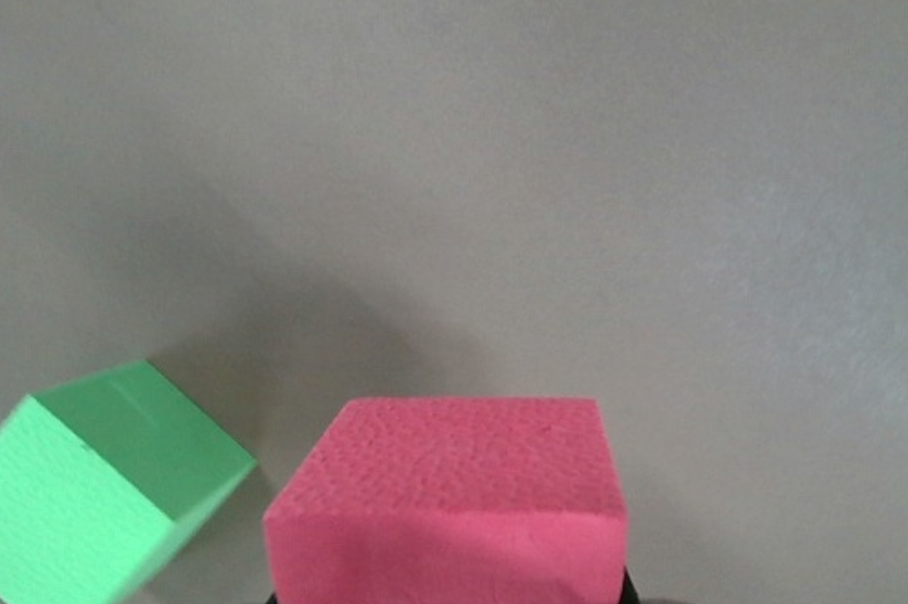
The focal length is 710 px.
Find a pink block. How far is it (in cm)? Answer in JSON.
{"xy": [445, 539], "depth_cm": 11.4}
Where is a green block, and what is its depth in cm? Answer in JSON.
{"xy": [105, 471], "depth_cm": 21.8}
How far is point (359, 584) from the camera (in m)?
0.12
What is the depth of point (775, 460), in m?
0.27
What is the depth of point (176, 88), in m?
0.27
